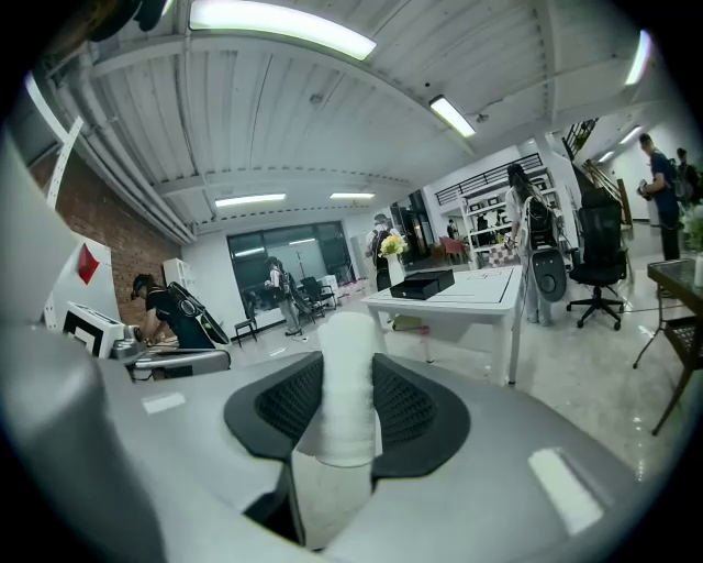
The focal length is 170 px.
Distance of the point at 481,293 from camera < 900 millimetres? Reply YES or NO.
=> YES
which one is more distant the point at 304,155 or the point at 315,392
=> the point at 304,155
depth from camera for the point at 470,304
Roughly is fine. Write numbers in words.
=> five hundred fifteen millimetres
